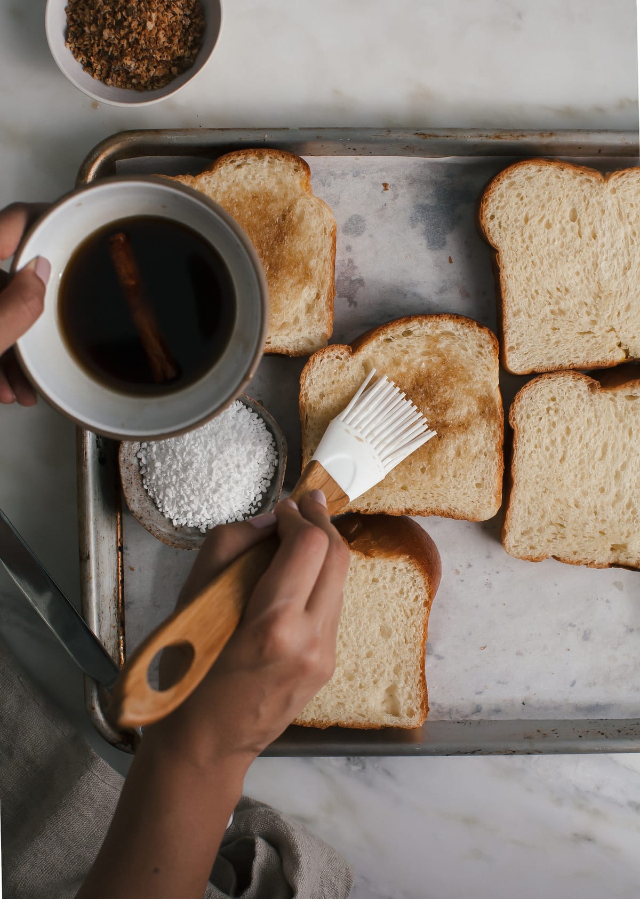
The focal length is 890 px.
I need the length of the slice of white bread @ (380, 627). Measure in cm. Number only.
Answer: 11.6
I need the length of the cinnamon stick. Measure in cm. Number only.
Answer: 7.1
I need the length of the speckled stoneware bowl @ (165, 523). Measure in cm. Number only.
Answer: 8.7
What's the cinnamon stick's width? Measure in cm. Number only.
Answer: 1.1
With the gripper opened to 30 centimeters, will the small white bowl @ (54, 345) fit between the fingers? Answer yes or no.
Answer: Yes
